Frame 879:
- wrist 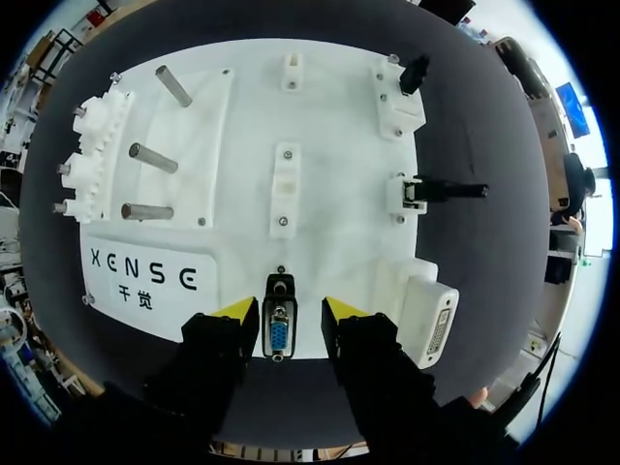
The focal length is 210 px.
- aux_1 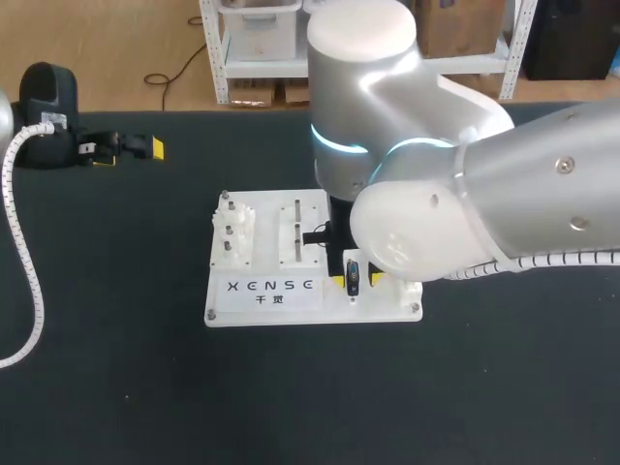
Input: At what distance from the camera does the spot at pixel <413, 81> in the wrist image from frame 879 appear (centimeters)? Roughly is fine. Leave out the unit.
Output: 9
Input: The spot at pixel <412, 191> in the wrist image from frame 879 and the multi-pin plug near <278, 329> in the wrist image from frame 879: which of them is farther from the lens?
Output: spot at pixel <412, 191> in the wrist image from frame 879
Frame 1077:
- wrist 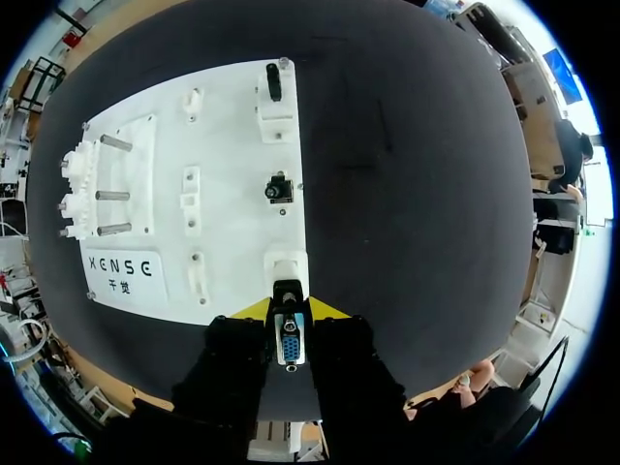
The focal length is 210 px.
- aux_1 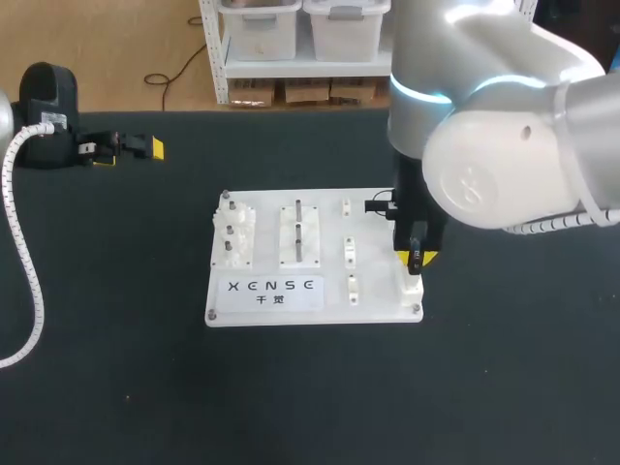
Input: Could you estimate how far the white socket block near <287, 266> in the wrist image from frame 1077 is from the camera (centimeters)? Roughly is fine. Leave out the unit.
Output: 13
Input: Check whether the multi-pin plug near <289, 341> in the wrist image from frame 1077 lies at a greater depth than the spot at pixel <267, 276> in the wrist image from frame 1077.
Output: nope
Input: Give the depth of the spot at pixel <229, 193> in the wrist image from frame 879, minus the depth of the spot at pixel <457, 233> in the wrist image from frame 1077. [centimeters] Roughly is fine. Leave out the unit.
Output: -6
